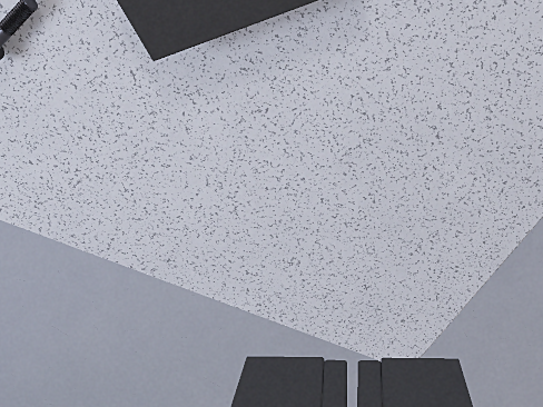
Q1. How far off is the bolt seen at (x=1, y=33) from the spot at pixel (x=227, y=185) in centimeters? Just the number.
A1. 13.6

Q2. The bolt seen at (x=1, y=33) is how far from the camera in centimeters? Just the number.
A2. 40.3

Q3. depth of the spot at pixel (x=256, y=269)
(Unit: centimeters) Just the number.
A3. 50.0

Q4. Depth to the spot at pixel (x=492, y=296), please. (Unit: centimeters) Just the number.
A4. 137.5

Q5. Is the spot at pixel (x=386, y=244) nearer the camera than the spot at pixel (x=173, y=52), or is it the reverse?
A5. spot at pixel (x=173, y=52)

